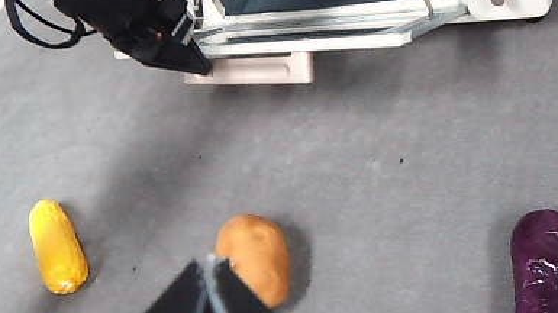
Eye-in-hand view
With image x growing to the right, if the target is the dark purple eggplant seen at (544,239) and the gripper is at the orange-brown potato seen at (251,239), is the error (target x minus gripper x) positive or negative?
Positive.
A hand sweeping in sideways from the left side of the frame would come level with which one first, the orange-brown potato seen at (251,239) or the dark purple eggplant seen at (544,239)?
The orange-brown potato.
